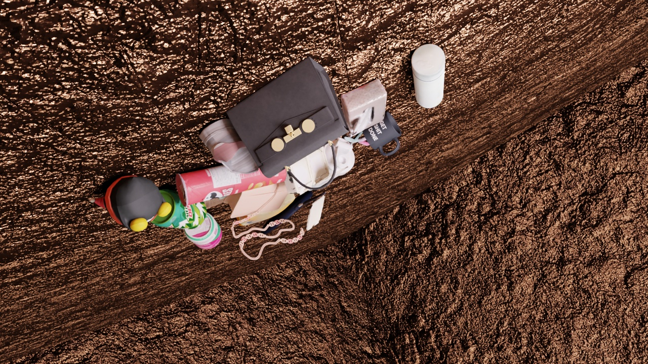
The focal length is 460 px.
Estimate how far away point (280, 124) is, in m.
0.759
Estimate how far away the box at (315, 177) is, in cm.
112.0
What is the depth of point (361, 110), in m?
1.008
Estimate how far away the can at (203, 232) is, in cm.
132.9
